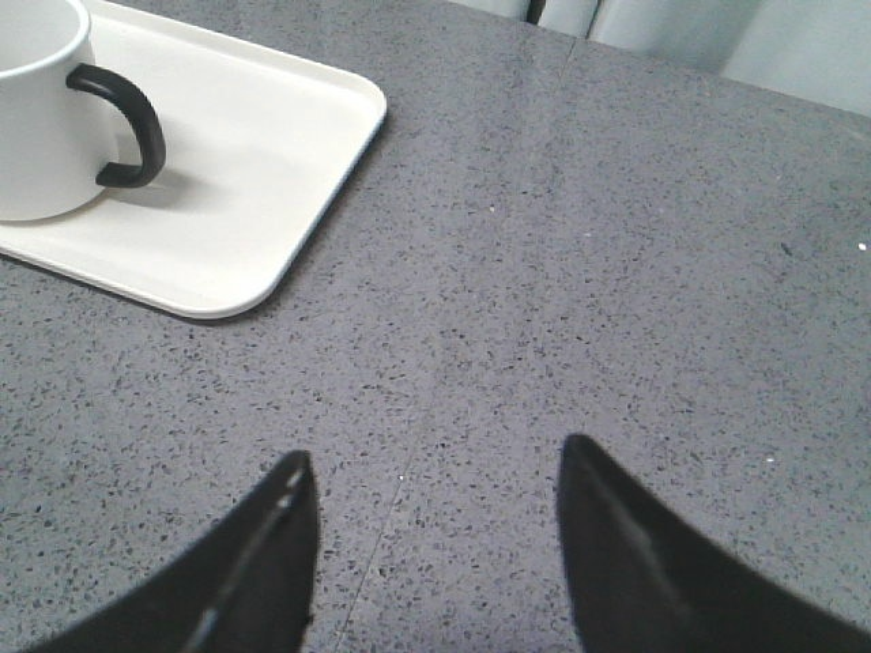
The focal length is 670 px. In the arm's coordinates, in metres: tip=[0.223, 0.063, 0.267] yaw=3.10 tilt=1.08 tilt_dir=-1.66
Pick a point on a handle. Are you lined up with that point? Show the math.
Handle: at (89, 78)
Where the gripper would land if it went straight down: below the image
Offset right in the image: about -0.156 m
Offset up in the image: about 0.235 m
Image right, in the arm's axes = (cos(yaw), sin(yaw)) = (cos(3.10), sin(3.10)) = (-0.999, 0.042)
Image up, in the arm's axes = (-sin(yaw), cos(yaw)) = (-0.042, -0.999)
Move = offset right * image right + offset up * image up = -0.156 * (-0.999, 0.042) + 0.235 * (-0.042, -0.999) = (0.146, -0.241) m
Goal = tip + move = (0.223, 0.063) + (0.146, -0.241) = (0.369, -0.178) m
Length of the move = sqrt(0.146^2 + (-0.241)^2) = 0.282 m
Lined up (within 0.02 m)? 0.282 >= 0.02, so no
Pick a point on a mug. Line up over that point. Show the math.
Mug: at (59, 146)
Where the gripper would land if it went straight down: below the image
Offset right in the image: about -0.174 m
Offset up in the image: about 0.222 m
Image right, in the arm's axes = (cos(yaw), sin(yaw)) = (cos(3.10), sin(3.10)) = (-0.999, 0.042)
Image up, in the arm's axes = (-sin(yaw), cos(yaw)) = (-0.042, -0.999)
Move = offset right * image right + offset up * image up = -0.174 * (-0.999, 0.042) + 0.222 * (-0.042, -0.999) = (0.165, -0.229) m
Goal = tip + move = (0.223, 0.063) + (0.165, -0.229) = (0.388, -0.166) m
Length of the move = sqrt(0.165^2 + (-0.229)^2) = 0.282 m
Already lined up (within 0.02 m)? 0.282 >= 0.02, so no
